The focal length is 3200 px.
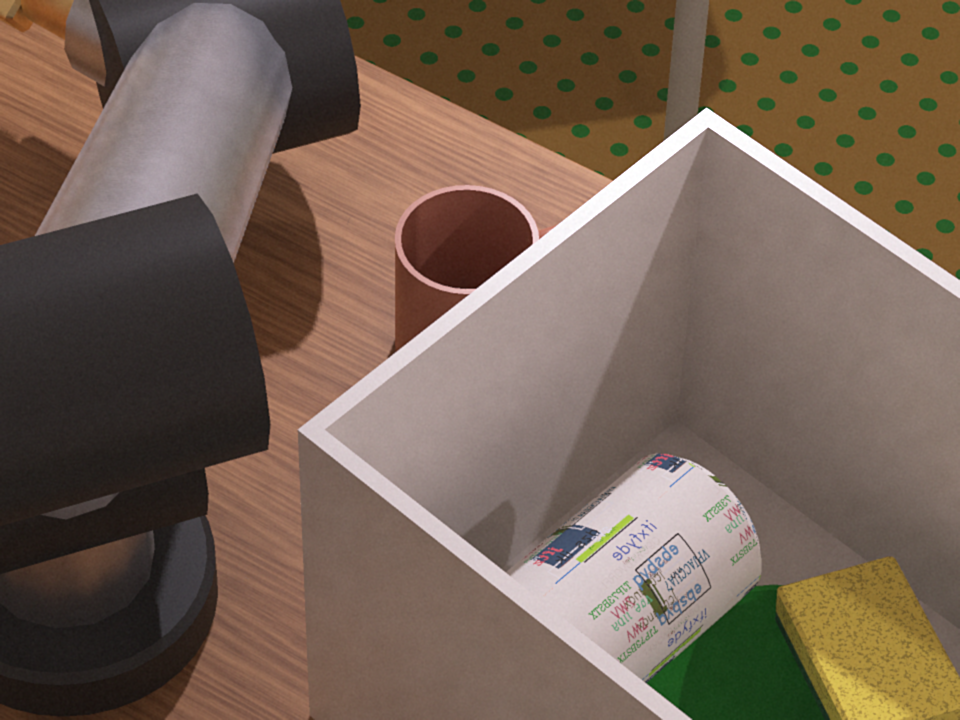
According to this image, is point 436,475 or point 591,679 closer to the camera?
point 591,679

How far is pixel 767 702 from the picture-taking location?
150.9cm

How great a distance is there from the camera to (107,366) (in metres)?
1.199

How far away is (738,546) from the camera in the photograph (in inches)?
56.50

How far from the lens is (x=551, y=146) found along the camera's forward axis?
2900 mm

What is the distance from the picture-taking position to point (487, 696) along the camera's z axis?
1357 millimetres

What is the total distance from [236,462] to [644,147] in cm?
134.8

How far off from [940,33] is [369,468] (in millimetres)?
1774

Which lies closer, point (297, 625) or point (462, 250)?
point (297, 625)

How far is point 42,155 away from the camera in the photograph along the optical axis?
5.683 ft

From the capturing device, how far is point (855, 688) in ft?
4.683

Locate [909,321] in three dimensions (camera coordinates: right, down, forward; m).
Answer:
(0.192, -0.017, 1.428)

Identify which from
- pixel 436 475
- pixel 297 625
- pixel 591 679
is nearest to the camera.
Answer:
pixel 591 679

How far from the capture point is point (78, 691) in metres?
1.488

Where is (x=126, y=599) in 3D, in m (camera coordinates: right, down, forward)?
(-0.166, 0.112, 1.501)

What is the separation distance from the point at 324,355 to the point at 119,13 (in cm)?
20.5

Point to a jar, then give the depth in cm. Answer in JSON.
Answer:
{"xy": [648, 562], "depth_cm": 141.1}

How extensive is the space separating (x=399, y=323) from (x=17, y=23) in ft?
0.861
